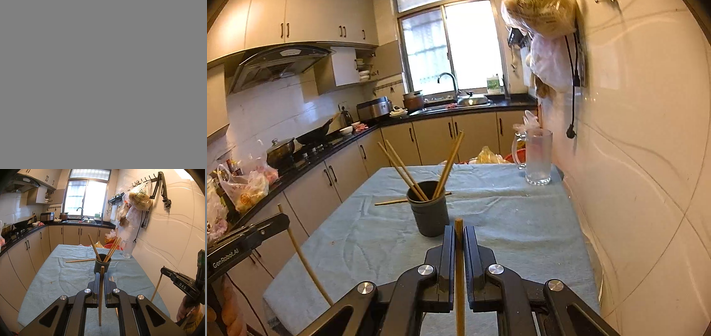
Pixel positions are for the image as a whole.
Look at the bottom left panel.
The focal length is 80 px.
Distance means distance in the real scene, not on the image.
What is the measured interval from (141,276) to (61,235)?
1.59 m

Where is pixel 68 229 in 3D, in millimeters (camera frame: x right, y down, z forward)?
(-670, -508, 1434)

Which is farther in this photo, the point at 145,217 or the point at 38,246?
the point at 38,246

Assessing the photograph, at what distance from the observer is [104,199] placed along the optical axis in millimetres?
1745

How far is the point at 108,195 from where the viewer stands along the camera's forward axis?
164.1 cm

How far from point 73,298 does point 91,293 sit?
0.02m

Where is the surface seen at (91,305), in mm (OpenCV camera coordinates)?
(-10, 49, 64)

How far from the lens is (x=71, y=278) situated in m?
0.36

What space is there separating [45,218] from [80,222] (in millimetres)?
798

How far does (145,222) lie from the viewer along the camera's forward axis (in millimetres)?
658

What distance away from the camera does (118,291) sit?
76mm

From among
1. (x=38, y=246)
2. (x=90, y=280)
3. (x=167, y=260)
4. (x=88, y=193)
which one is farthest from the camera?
(x=88, y=193)

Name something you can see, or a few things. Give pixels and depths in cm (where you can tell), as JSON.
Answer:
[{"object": "blue cloth", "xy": [54, 282], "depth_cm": 31.4}, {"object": "dark holder", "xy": [102, 264]}]

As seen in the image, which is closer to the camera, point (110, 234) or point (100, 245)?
point (100, 245)

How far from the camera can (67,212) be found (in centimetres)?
157.5

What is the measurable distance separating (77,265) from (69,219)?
1.78 metres

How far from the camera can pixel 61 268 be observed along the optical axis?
1.351 ft

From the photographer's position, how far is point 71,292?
29.9 centimetres
